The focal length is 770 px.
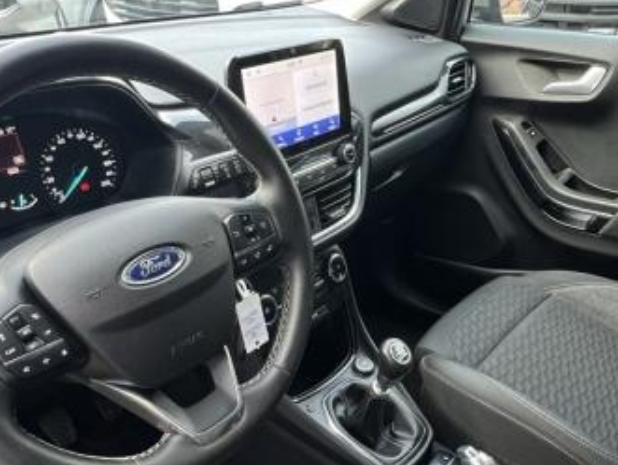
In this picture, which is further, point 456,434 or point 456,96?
point 456,96

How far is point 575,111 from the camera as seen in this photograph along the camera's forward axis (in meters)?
2.08

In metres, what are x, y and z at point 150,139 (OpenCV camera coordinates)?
(-0.26, -0.15, 1.30)

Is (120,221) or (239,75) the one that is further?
(239,75)

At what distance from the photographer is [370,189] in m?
1.84

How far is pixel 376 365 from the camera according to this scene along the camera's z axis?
172 cm

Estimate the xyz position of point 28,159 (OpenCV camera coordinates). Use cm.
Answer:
(-42, -11, 119)

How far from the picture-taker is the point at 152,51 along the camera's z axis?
3.20 feet

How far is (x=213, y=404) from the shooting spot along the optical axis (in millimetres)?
989

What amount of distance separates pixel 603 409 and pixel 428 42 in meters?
1.15

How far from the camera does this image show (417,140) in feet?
6.57

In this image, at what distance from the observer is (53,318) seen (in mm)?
884

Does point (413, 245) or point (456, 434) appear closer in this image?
point (456, 434)

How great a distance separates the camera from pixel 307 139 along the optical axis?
5.14 ft

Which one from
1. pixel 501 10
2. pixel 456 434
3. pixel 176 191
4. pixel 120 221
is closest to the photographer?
pixel 120 221

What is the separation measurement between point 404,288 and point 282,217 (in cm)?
131

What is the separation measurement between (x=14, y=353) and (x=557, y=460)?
2.91 feet

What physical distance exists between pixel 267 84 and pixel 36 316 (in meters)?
0.73

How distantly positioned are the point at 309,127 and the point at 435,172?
84cm

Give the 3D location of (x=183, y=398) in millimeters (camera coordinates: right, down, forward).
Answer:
(-169, 227, 1033)

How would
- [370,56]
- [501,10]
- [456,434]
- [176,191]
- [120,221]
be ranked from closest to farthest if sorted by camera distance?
1. [120,221]
2. [176,191]
3. [456,434]
4. [370,56]
5. [501,10]

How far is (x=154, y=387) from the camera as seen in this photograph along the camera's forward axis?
0.95 m

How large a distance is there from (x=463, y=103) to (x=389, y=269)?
53 centimetres
